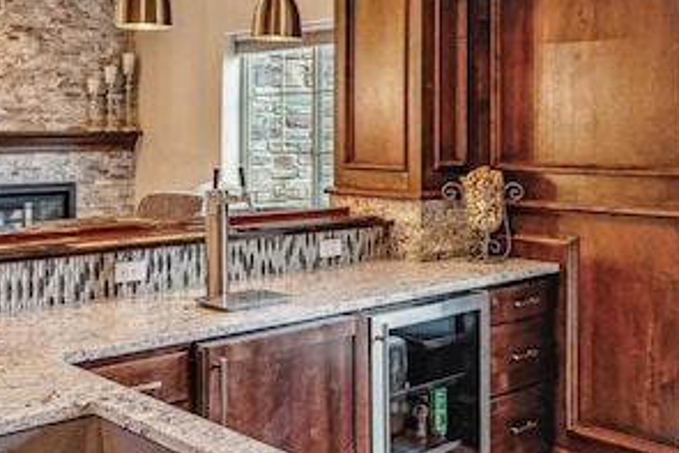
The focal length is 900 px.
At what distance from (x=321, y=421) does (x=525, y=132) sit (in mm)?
1690

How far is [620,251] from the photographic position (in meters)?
3.63

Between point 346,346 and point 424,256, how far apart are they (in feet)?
3.21

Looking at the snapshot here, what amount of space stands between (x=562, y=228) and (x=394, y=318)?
107 cm

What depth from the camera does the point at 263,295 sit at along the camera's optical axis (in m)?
3.26

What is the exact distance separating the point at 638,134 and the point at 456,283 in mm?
984

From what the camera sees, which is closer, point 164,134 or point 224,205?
point 224,205

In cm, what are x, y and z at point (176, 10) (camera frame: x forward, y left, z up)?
(752, 131, 177)

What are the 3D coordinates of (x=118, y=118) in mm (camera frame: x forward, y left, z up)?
(8137, 1876, 949)

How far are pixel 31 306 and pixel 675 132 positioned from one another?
7.92ft

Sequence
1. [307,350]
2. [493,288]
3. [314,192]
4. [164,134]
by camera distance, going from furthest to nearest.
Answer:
1. [164,134]
2. [314,192]
3. [493,288]
4. [307,350]

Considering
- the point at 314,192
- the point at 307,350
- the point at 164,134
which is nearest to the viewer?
the point at 307,350

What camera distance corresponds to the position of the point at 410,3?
153 inches

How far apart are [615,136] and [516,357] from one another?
39.9 inches

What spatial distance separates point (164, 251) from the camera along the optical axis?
3.46 metres

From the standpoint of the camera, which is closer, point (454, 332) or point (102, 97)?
point (454, 332)

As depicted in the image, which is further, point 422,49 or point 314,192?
point 314,192

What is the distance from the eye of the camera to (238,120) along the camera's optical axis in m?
7.09

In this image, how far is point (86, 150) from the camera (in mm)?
8084

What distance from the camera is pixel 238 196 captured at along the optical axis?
11.9 feet

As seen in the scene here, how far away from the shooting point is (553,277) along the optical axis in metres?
3.84

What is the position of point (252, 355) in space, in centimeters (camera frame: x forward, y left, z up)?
(285, 26, -39)

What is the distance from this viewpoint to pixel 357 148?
14.0ft
